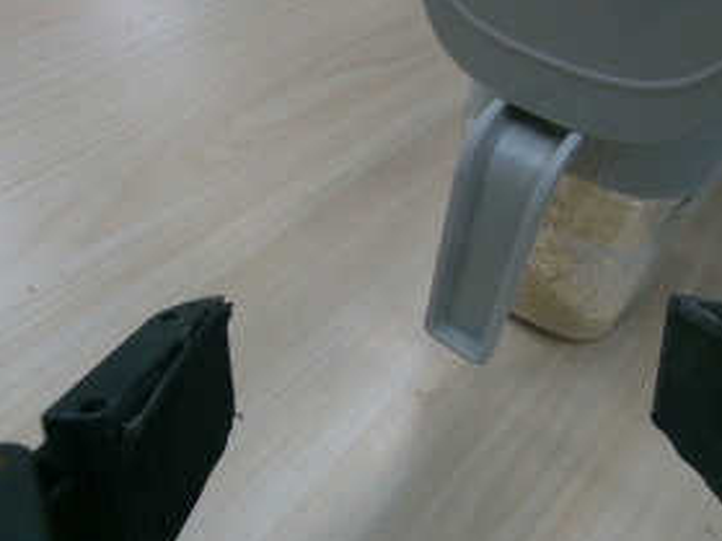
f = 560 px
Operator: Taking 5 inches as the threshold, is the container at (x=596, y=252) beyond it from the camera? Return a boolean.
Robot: True
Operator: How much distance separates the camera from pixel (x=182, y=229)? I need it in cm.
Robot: The camera is 22.8 centimeters from pixel (x=182, y=229).
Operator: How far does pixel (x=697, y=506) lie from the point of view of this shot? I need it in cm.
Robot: Its depth is about 15.4 centimeters.
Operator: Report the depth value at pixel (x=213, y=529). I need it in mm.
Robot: 153 millimeters from the camera.
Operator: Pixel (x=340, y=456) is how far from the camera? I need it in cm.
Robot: Pixel (x=340, y=456) sits about 16.6 centimeters away.
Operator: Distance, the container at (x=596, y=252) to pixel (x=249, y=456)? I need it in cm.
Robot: They're about 11.8 centimeters apart.
